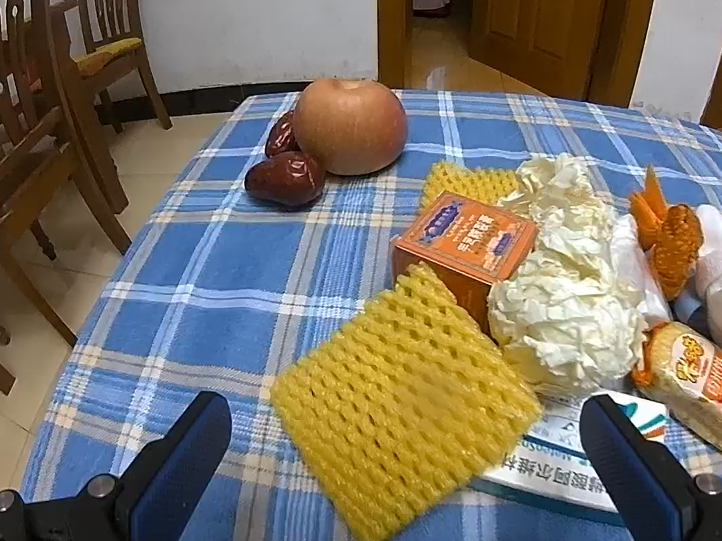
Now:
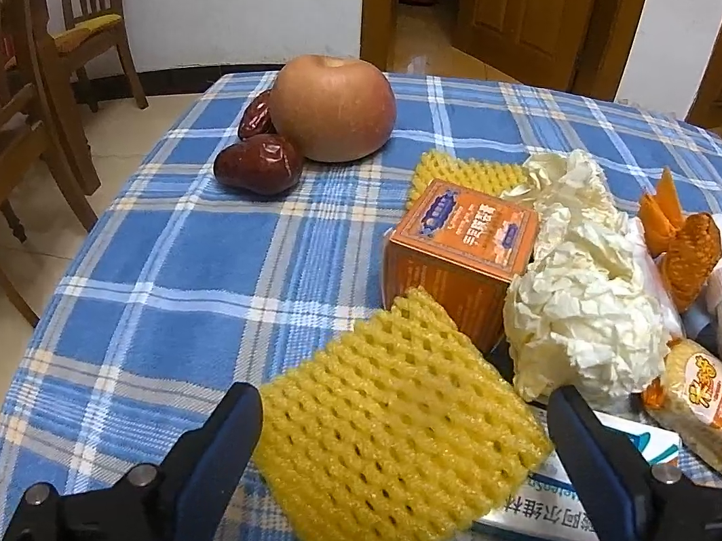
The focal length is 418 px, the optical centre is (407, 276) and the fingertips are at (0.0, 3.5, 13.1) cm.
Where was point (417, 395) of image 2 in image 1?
[420, 367]
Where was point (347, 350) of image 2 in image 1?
[358, 329]
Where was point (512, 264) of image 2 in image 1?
[499, 270]
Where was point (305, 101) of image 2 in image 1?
[323, 121]
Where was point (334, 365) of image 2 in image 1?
[349, 344]
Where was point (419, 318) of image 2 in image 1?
[419, 295]
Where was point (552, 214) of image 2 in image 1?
[548, 216]
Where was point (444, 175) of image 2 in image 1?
[452, 183]
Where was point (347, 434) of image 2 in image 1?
[362, 405]
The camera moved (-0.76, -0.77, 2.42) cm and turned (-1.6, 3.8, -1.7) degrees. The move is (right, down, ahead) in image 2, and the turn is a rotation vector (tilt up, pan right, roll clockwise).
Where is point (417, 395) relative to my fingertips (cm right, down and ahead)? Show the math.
Same point in image 1: (420, 367)
Lens distortion: small
Without the rotation = (420, 367) rotated by (1.6, -3.8, 1.7) degrees = (390, 355)
Disparity in y = 355 - 395 = -40 px
Pixels from centre = 355 - 276 = 79 px
Depth = (focal length · move down - pixels from centre · move ahead) / disparity = (418 · (-0.77) - 79 · 2.42) / (-40) = (-321.86 - 191.18) / (-40) = -513.04 / (-40) = 12.8 cm
Right of the camera = (x - centre x) · depth / focal length = (417 - 407) · 12.8 / 418 = 0.3 cm
Down from the camera = (y - centre y) · depth / focal length = (395 - 276) · 12.8 / 418 = 3.6 cm
Offset = (right, down, depth) - fingertips = (0.3, 3.6, 12.8) - (0.0, 3.5, 13.1) = (0.3, 0.1, -0.3) cm
Is that point where the fingertips would close? yes
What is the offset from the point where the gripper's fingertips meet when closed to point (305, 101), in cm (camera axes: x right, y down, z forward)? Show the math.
Same point in image 1: (323, 121)
Lens distortion: too large to triangulate
Estimated depth ≈ 20.8 cm
Right of the camera ≈ -5.6 cm
Down from the camera ≈ -9.5 cm
Offset = (right, down, depth) - fingertips = (-5.6, -9.5, 20.8) - (0.0, 3.5, 13.1) = (-5.6, -13.0, 7.7) cm
Is that point where the fingertips would close? no
